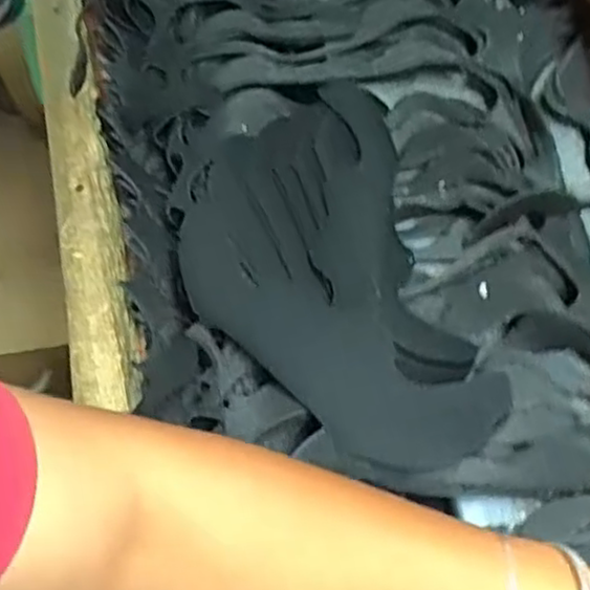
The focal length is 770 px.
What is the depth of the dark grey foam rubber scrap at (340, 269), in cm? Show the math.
Edges: (273, 121), (437, 470)
True size ≈ 24.3 cm
Size in pixels = √((437 - 273)² + (470 - 121)²) = 386 px
Distance = focal length × true size / size in pixels = 770 × 24.3 / 386 = 48.5 cm
